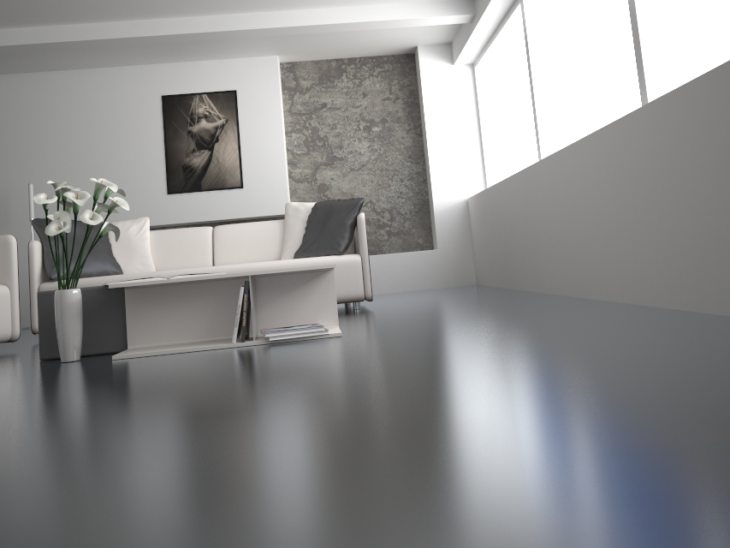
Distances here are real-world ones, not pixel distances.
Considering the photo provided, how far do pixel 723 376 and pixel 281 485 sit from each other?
0.99 metres

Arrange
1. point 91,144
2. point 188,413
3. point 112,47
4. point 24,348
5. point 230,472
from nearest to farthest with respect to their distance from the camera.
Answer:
1. point 230,472
2. point 188,413
3. point 24,348
4. point 112,47
5. point 91,144

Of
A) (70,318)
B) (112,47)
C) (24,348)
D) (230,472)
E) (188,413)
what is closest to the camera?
(230,472)

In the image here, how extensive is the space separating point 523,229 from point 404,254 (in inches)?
88.6

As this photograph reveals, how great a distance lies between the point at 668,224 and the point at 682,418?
198 cm

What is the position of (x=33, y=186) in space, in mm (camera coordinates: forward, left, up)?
(7449, 3247, 865)

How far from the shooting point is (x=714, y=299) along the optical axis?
2.78 meters

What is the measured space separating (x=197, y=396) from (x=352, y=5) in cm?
491

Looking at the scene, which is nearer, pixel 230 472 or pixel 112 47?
pixel 230 472

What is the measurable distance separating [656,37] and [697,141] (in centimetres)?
110

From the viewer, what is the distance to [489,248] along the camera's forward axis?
6.78m

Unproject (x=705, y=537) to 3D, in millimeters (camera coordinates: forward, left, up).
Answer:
(779, -339, -260)

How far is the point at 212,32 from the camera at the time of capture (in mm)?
6187

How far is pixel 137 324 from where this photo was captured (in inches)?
140

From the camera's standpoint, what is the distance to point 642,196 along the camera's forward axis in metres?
3.29

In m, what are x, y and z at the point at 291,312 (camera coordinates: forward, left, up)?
(3.61, 0.34, -0.17)

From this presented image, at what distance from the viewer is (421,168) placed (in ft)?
25.8

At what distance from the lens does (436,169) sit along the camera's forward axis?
24.9 ft

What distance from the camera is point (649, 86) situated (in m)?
3.57

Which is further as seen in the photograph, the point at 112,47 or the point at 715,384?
the point at 112,47

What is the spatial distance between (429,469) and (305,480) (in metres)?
0.18

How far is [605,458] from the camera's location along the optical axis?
1.09 meters

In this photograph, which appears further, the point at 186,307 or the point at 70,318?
the point at 186,307
